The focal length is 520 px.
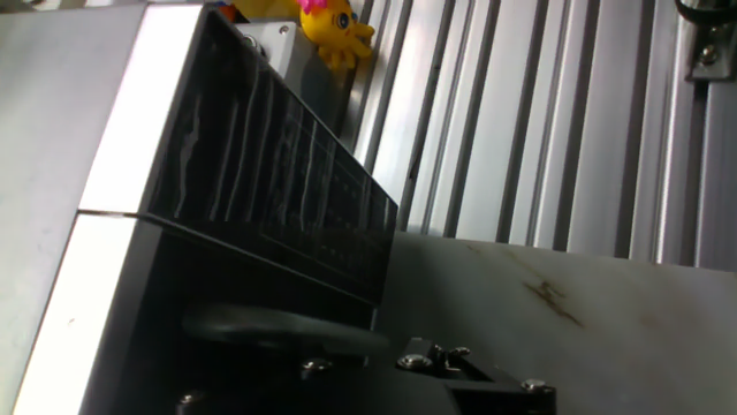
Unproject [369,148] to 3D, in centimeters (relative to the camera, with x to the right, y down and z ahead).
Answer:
(-0.2, -4.8, 45.6)

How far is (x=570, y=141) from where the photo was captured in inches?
15.66

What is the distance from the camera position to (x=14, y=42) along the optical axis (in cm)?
20.6

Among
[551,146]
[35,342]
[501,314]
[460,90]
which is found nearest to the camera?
[35,342]

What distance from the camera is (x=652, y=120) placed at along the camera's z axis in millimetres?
382

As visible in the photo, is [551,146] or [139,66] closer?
[139,66]

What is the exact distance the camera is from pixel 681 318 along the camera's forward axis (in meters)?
0.34

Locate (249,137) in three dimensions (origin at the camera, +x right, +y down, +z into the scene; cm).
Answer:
(-4.9, -2.6, 20.7)

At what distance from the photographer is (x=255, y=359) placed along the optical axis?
8.16 inches

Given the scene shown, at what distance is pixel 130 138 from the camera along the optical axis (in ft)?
0.56

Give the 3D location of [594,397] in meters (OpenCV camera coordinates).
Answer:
(0.144, 0.125, 0.338)

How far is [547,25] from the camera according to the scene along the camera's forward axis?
43.4 cm

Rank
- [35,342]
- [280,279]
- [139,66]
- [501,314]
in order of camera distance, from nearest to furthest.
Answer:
1. [35,342]
2. [139,66]
3. [280,279]
4. [501,314]

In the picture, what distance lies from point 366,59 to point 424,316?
24.3cm

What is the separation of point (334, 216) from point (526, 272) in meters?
0.16

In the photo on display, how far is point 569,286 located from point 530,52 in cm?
19.6

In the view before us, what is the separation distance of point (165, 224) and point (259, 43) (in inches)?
11.96

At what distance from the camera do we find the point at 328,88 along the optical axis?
1.601 ft

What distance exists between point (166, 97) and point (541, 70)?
0.33 m

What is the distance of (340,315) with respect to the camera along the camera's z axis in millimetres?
310

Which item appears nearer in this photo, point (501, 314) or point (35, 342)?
point (35, 342)

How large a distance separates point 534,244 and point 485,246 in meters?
0.04

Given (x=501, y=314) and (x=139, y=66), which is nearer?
(x=139, y=66)
